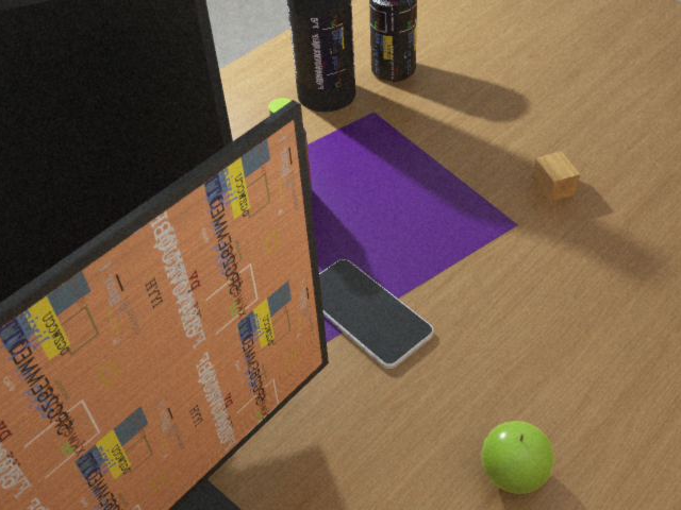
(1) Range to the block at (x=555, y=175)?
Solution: I'd say 1018 mm.
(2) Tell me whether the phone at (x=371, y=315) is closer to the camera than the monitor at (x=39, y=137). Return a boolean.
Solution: False
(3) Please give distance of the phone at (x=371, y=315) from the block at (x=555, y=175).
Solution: That's roughly 308 mm.
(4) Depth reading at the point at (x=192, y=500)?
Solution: It's roughly 773 mm from the lens.
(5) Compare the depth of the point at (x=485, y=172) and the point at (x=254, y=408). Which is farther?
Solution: The point at (x=485, y=172).
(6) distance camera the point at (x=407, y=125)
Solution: 1156 mm or so.
